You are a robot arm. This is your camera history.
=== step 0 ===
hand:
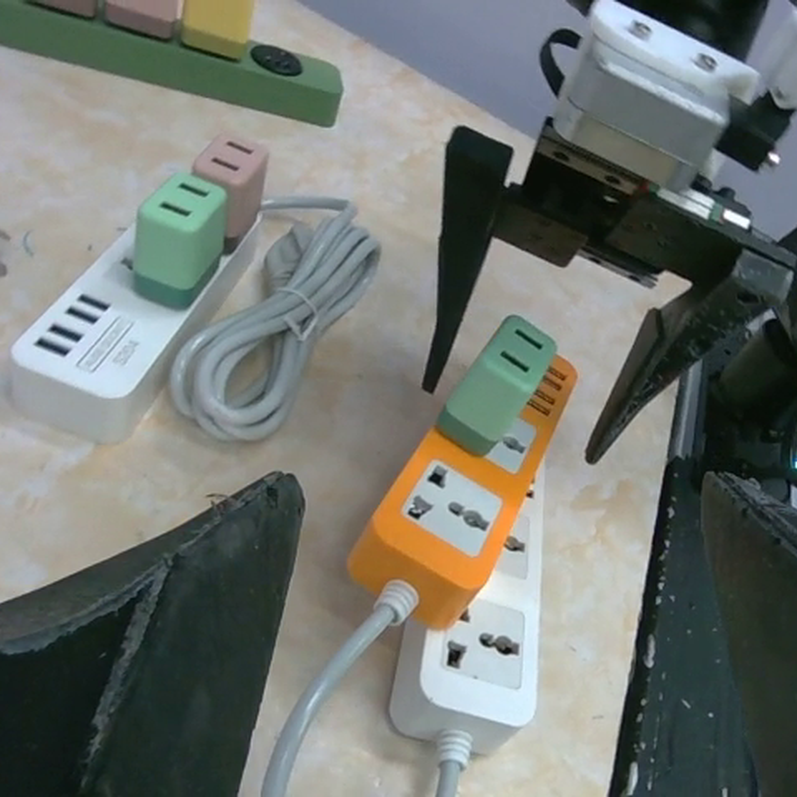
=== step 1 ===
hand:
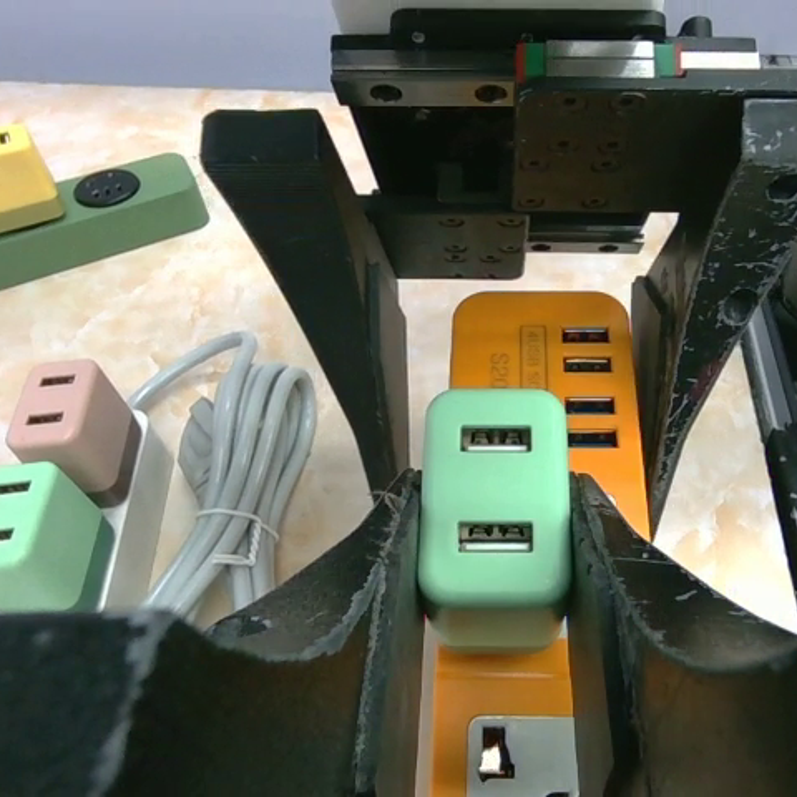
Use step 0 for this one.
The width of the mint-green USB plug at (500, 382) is 0.026 m.
